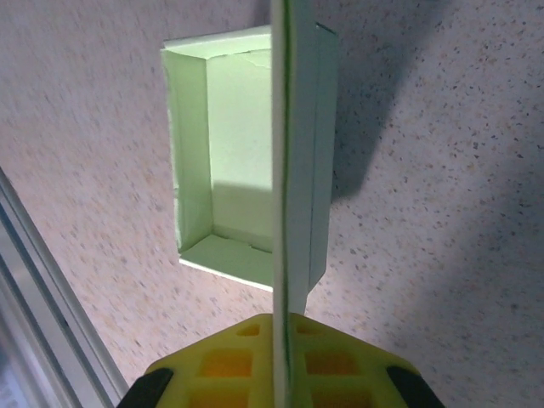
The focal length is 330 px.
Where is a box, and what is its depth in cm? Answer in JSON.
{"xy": [219, 74], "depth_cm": 22.6}
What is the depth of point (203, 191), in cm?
25.2
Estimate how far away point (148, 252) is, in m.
0.294
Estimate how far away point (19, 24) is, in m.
0.348
